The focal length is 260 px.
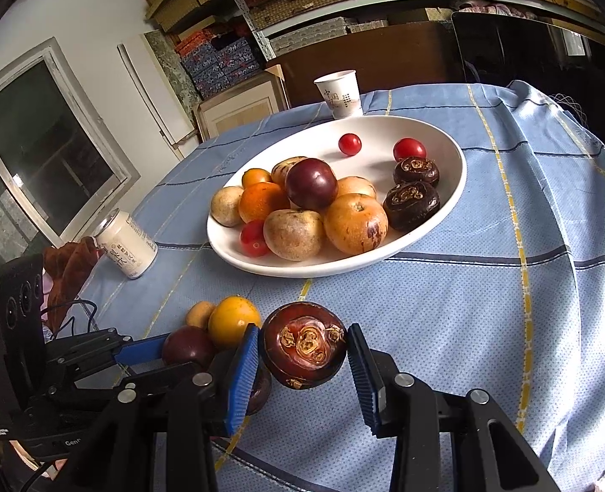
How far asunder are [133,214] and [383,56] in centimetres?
113.4

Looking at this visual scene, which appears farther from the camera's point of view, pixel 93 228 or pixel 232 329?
pixel 93 228

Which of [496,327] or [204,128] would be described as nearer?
[496,327]

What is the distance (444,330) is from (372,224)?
0.08 meters

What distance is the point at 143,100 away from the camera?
1.15 metres

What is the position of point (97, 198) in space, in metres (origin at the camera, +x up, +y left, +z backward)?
(0.286, 1.127, -1.093)

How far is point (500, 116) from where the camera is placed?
0.27 m

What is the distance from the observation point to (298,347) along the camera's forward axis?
105mm

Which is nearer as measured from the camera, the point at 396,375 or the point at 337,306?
the point at 396,375

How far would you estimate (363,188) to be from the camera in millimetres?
198

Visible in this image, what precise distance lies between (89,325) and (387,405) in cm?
43.2

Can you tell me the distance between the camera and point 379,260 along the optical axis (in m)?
0.15

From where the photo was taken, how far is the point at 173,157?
1.40 meters

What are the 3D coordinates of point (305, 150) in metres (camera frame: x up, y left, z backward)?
(0.127, -0.003, -0.328)

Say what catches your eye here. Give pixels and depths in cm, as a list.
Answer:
- white drink can (127, 245): 28.5 cm
- paper cup (339, 93): 37.1 cm
- white oval bowl (451, 179): 17.7 cm

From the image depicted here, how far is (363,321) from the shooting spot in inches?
6.20

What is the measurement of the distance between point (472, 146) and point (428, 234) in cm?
16.1

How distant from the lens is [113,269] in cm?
37.4
